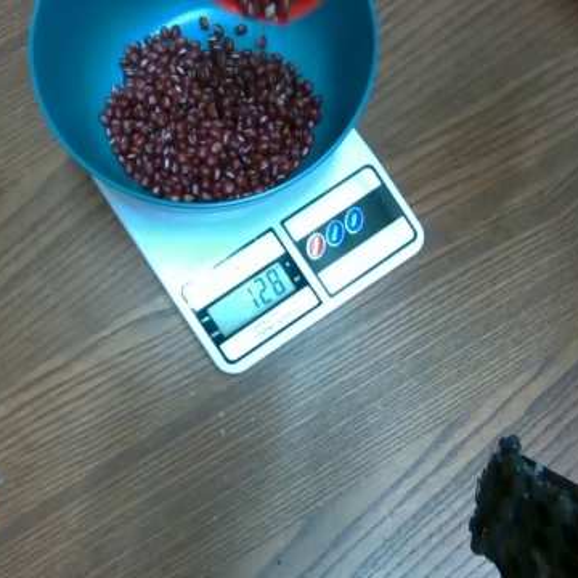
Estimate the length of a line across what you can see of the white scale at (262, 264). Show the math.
True size ≈ 15.0 cm
Opposite edges: (162, 281), (366, 148)
Size in the image = √((366 − 162)² + (281 − 148)²) = 244 px
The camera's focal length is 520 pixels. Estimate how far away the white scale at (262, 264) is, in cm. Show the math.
Distance from the camera = focal length × true size / size in the image = 520 × 15.0 / 244 = 32.0 cm
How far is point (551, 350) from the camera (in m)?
0.326
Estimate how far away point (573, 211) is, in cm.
33.8
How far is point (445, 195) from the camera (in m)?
0.340
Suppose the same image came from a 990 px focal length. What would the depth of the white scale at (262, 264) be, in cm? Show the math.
Distance from the camera = focal length × true size / size in the image = 990 × 15.0 / 244 = 60.9 cm
